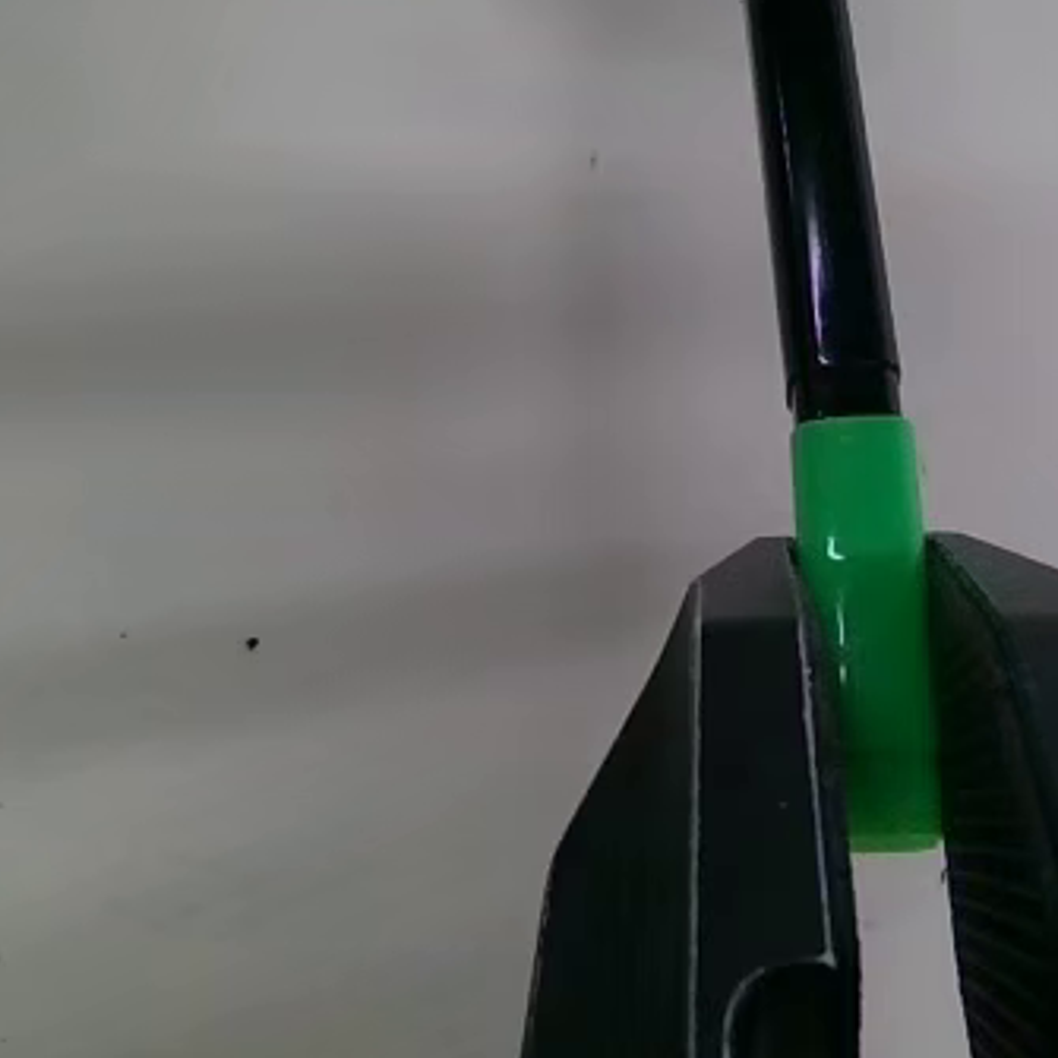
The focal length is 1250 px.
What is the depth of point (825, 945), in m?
0.06
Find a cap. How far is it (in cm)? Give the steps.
Position in the image: (863, 645)
Edges: (852, 419), (883, 851)
Size in the image = √((883 - 852)² + (851 - 419)²) = 433 px
Physical size ≈ 3.3 cm
Depth = focal length · physical size / size in the image = 1250 · 3.3 / 433 = 9.5 cm
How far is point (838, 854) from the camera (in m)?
0.06
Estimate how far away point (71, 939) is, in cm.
15.0
